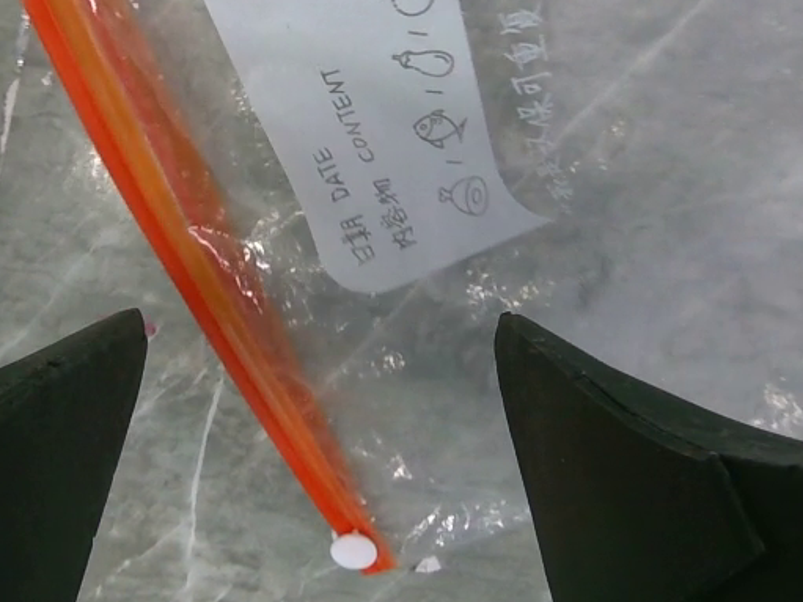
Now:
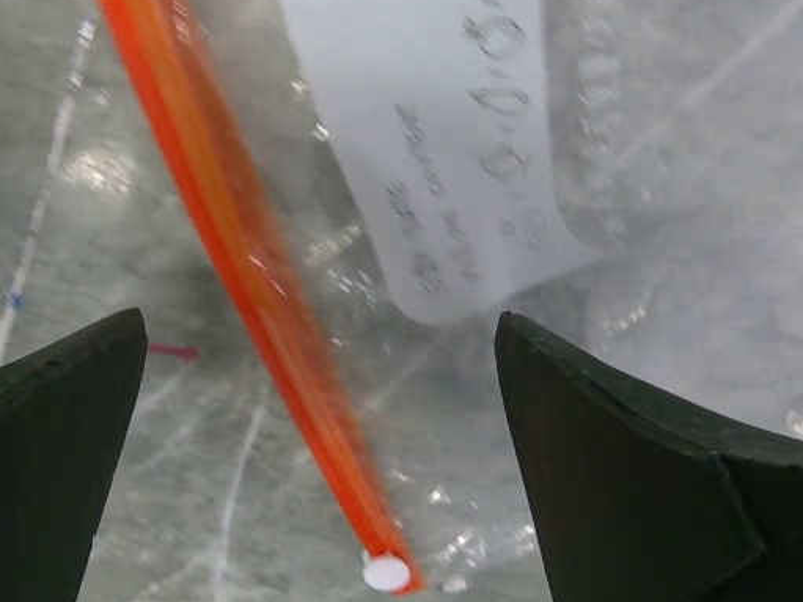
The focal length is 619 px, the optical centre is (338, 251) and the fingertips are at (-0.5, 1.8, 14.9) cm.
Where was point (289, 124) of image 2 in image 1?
[219, 97]
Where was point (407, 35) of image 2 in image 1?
out of view
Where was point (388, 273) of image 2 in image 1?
[319, 242]
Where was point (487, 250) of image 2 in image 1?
[424, 217]
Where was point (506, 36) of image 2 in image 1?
out of view
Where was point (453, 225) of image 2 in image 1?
[386, 193]
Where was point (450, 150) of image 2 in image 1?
[378, 114]
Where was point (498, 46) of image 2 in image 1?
[413, 4]
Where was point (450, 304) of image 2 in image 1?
[385, 272]
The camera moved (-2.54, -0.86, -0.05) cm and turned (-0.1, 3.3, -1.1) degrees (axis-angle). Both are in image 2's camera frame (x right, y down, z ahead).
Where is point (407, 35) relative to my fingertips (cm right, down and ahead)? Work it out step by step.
Same point in image 1: out of view, so can't triangulate
Depth by eye: about 13.1 cm
Right of the camera = (x - centre x) * depth / focal length = (407 - 338) * 13.1 / 619 = 1.5 cm
Down from the camera = (y - centre y) * depth / focal length = (35 - 251) * 13.1 / 619 = -4.6 cm
Offset = (right, down, depth) - fingertips = (1.5, -4.6, 13.1) - (-0.5, 1.8, 14.9) = (2.0, -6.4, -1.8) cm
Would closing now pinch that exact spot? no
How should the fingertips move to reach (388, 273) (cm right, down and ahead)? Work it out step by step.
Same point in image 1: (319, 242)
Lens distortion: small
Corrected for the turn = (319, 242) rotated by (0.1, -3.3, 1.1) degrees = (283, 240)
Shift in x = 283 - 388 = -105 px
Pixels from centre = 283 - 338 = -55 px
Depth = (focal length * move right - pixels from centre * move ahead) / shift = (619 * (-2.54) - (-55) * (-0.05)) / (-105) = (-1572.26 - 2.75) / (-105) = -1575.01 / (-105) = 15.0 cm
Right of the camera = (x - centre x) * depth / focal length = (388 - 338) * 15.0 / 619 = 1.2 cm
Down from the camera = (y - centre y) * depth / focal length = (273 - 251) * 15.0 / 619 = 0.5 cm
Offset = (right, down, depth) - fingertips = (1.2, 0.5, 15.0) - (-0.5, 1.8, 14.9) = (1.7, -1.3, 0.1) cm
Would closing now pinch that exact spot? maybe
